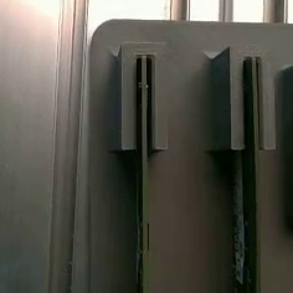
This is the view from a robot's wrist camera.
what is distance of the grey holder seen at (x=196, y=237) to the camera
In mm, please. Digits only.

182

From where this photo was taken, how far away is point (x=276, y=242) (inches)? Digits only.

7.3

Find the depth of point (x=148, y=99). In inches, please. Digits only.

6.3

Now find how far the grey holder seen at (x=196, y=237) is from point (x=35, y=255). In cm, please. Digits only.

6.0

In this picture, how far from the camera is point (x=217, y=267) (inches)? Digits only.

7.2

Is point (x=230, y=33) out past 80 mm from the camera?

Yep.

